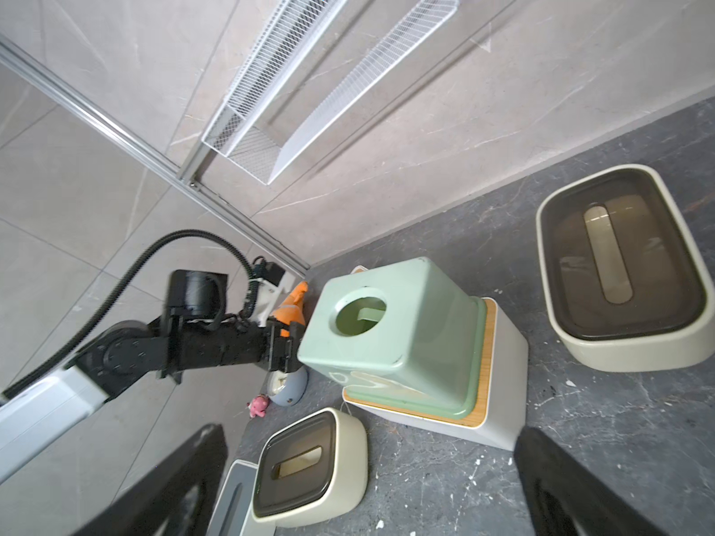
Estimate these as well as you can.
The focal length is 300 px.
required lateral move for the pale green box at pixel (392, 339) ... right
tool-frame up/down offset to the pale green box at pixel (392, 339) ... down 85 millimeters
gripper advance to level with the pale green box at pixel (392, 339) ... 151 millimeters
